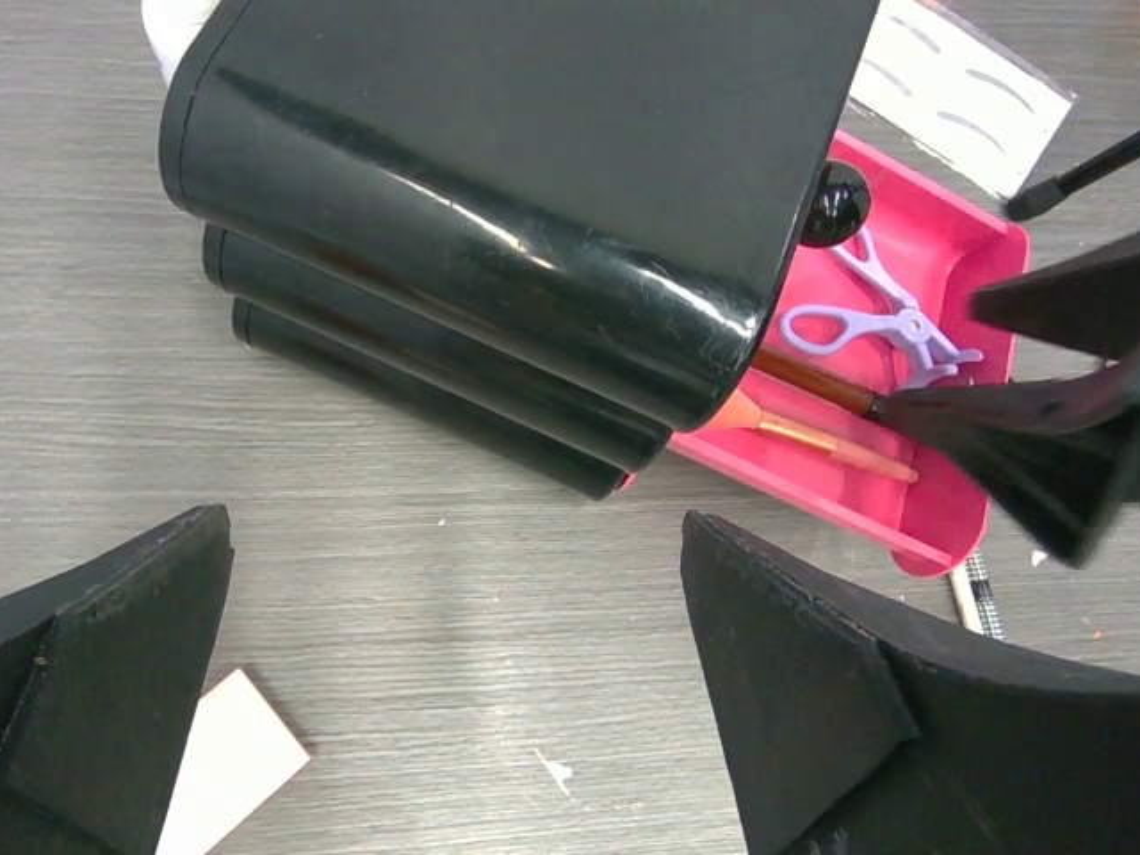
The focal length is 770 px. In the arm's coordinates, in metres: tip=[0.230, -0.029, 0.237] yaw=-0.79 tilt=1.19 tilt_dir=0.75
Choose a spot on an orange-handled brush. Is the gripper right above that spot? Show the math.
Orange-handled brush: pixel (757, 417)
Spot straight below the gripper: (415, 617)
Error right in the image ≈ 0.142 m
Error up in the image ≈ 0.079 m
Image right, in the arm's axes = (cos(yaw), sin(yaw)) = (cos(-0.79), sin(-0.79)) = (0.704, -0.710)
Image up, in the arm's axes = (-sin(yaw), cos(yaw)) = (0.710, 0.704)
Move = error right * image right + error up * image up = 0.142 * (0.704, -0.710) + 0.079 * (0.710, 0.704) = (0.156, -0.045) m
Goal = tip + move = (0.230, -0.029) + (0.156, -0.045) = (0.386, -0.074) m
Distance to move = sqrt(0.156^2 + (-0.045)^2) = 0.162 m
Lined up (within 0.02 m)? 0.162 >= 0.02, so no
